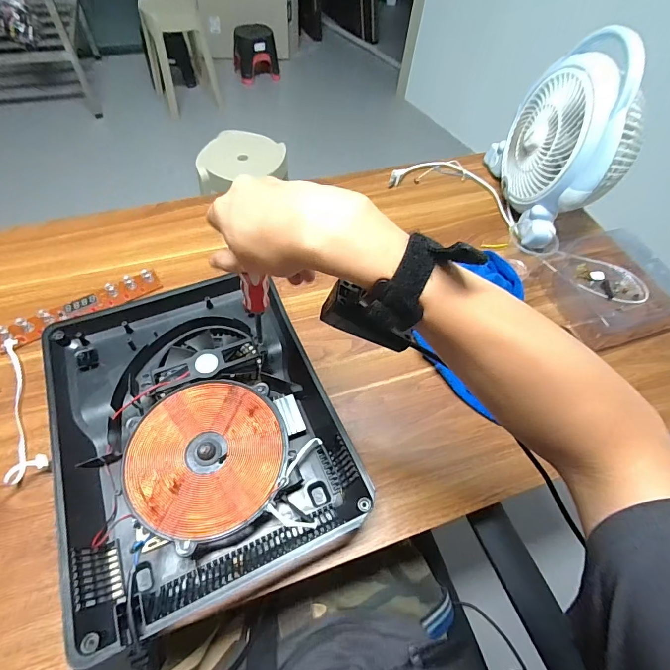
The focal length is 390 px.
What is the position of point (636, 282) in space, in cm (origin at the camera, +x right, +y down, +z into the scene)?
(48.9, -8.6, 62.9)

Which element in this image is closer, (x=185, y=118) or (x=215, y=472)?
(x=215, y=472)

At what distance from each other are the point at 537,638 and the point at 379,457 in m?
0.270

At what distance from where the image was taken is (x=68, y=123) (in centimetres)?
206.0

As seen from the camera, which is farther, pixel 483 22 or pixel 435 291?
pixel 483 22

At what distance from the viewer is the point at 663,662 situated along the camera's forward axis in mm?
189

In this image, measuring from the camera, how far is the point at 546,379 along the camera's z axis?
9.30 inches

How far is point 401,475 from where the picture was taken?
0.440m

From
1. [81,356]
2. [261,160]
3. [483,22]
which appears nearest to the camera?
[81,356]

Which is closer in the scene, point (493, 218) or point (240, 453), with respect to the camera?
point (240, 453)

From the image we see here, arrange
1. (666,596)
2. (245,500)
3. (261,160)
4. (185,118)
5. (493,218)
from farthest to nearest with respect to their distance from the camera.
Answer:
1. (185,118)
2. (261,160)
3. (493,218)
4. (245,500)
5. (666,596)

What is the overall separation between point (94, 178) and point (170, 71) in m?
0.719

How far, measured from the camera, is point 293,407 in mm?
442

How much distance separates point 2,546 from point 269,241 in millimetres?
414

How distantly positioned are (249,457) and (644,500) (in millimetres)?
314

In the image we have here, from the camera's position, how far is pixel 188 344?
1.591 feet

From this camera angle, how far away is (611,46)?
1.765 feet

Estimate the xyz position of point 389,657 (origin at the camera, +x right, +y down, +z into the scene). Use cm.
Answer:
(6.3, 36.8, 44.2)

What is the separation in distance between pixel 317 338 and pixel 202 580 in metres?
0.299

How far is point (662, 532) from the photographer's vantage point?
8.25 inches

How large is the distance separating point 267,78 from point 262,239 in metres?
2.747

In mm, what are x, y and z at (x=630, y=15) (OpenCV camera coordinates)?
(995, -1077, 1304)

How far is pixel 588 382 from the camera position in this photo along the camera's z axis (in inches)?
9.26
